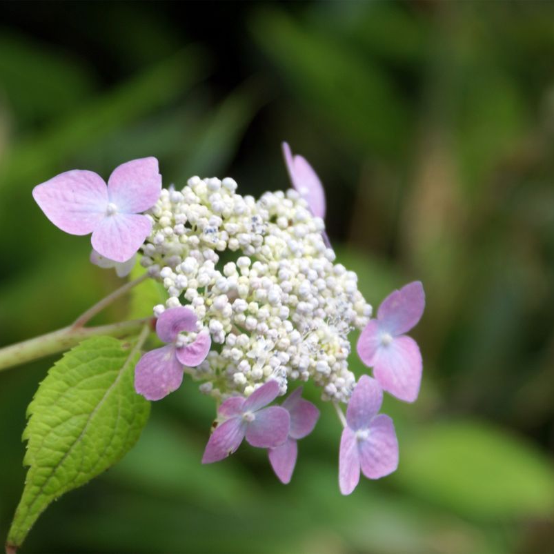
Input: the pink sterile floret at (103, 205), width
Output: 22 mm
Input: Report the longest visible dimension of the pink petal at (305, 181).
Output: 20 mm
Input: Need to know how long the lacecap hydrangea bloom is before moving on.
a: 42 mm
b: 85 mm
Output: b: 85 mm
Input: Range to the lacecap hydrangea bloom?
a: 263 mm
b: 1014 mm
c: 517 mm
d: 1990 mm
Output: a: 263 mm
